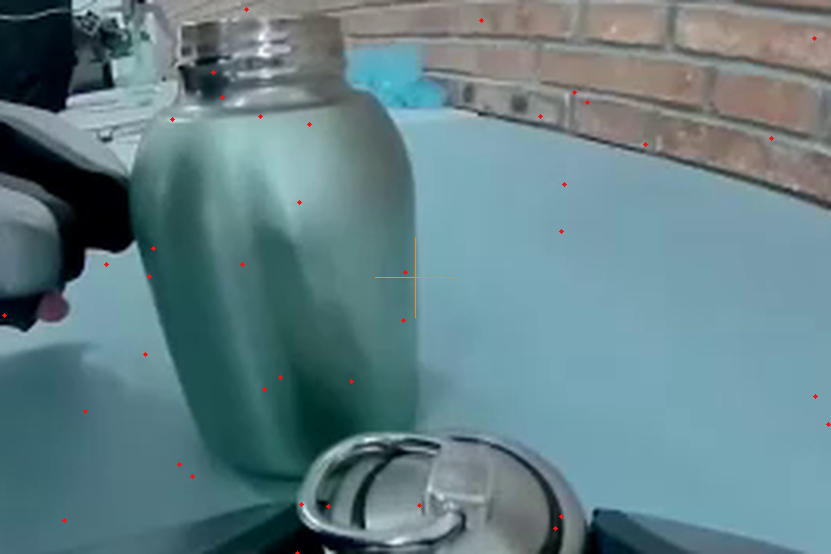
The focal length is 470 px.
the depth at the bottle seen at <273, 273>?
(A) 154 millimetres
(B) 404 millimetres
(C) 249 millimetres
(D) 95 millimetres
D
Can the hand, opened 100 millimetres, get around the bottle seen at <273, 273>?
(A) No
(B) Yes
B
